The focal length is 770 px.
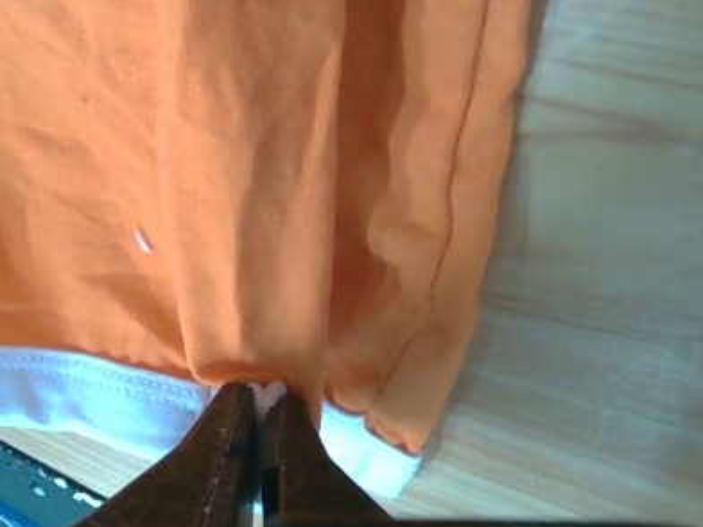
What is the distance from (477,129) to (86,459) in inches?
8.18

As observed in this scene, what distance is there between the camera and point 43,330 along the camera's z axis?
0.607 ft

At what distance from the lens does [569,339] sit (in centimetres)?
12.6

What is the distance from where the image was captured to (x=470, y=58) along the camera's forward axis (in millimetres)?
105

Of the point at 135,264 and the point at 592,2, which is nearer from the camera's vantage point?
the point at 592,2

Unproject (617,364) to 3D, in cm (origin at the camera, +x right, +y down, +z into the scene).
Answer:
(4.2, 1.6, 12.5)

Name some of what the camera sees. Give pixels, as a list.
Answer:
- white band (151, 402)

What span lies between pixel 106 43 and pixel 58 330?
3.17 inches

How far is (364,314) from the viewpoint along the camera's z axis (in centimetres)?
13.8

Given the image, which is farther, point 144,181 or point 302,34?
point 144,181

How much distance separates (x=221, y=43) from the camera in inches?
4.39

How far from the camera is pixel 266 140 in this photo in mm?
118

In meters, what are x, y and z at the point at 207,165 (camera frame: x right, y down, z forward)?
(-0.023, -0.015, 0.121)

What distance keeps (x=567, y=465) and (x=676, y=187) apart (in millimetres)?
62

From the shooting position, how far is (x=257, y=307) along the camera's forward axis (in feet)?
0.437

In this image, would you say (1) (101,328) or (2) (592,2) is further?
(1) (101,328)

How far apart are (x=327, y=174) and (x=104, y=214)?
63mm

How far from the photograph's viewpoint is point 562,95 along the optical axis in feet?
0.338
